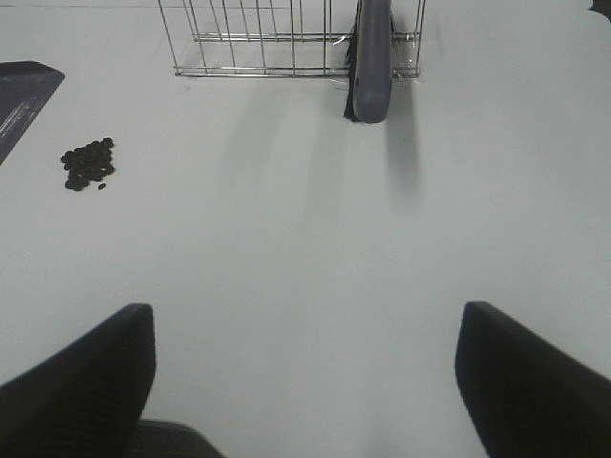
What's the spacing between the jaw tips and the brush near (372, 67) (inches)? 11.2
